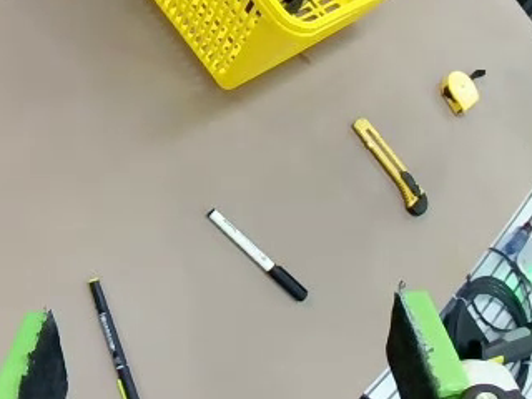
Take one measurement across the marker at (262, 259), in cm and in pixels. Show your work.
Actual span ≈ 13.7 cm
Edge pixels: (210, 212), (305, 298)
Apparent span = sqrt((305 - 210)^2 + (298 - 212)^2) = 128 px
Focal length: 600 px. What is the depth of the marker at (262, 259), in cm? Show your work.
Depth = focal length * actual span / apparent span = 600 * 13.7 / 128 = 64.2 cm
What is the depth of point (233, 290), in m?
0.596
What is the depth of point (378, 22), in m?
0.847
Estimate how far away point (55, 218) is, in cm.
56.8
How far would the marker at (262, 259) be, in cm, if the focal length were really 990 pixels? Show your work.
Depth = focal length * actual span / apparent span = 990 * 13.7 / 128 = 106.0 cm
